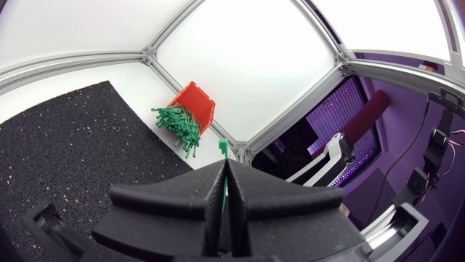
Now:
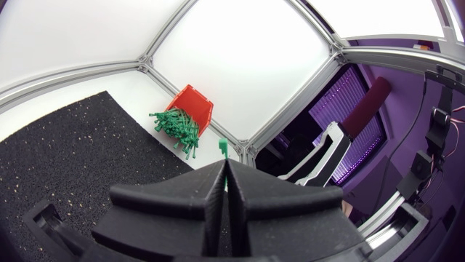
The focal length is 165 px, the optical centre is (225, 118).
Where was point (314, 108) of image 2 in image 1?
[311, 115]
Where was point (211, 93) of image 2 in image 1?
[214, 92]
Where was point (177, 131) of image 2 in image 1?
[179, 128]
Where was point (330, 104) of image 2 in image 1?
[327, 112]
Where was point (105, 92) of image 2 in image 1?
[107, 81]
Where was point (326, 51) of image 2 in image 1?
[331, 60]
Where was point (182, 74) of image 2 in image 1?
[185, 70]
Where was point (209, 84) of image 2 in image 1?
[212, 82]
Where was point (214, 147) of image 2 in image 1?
[214, 147]
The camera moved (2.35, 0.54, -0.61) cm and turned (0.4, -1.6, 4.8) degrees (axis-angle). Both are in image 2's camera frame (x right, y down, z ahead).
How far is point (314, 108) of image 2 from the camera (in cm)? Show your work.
Match in image 1: (311, 115)
Lens distortion: too large to triangulate
Estimated depth ≈ 247.5 cm
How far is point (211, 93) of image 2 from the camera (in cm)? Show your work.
Match in image 1: (214, 92)
Lens distortion: small
Corrected for the turn = (214, 92) rotated by (-0.4, 1.6, -4.8) degrees = (217, 94)
Disparity in x = 217 - 211 = 6 px, too small to triangulate
Estimated depth ≈ 80.4 cm
